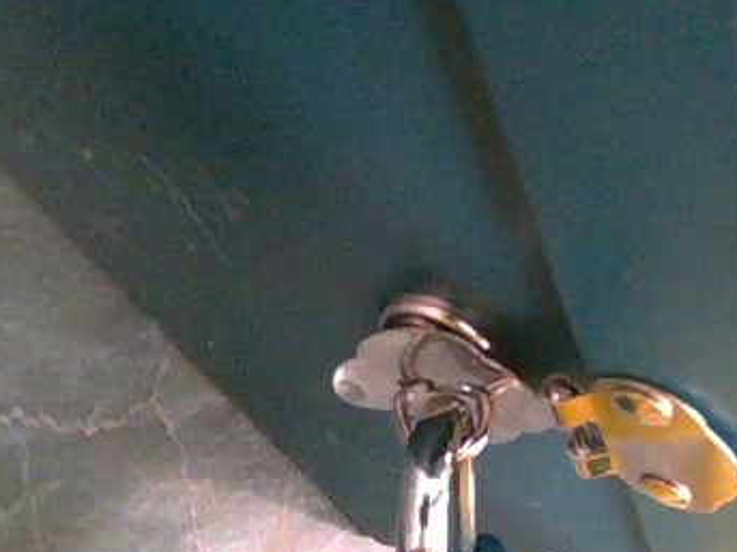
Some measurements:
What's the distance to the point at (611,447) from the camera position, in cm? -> Around 7.6 cm.
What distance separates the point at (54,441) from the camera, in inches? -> About 3.9 in from the camera.
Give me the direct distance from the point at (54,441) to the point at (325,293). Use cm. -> ~3.9 cm
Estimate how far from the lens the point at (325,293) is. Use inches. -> Looks like 3.2 in.
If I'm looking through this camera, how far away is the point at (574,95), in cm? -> 4.7 cm from the camera.
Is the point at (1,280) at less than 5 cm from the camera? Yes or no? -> no
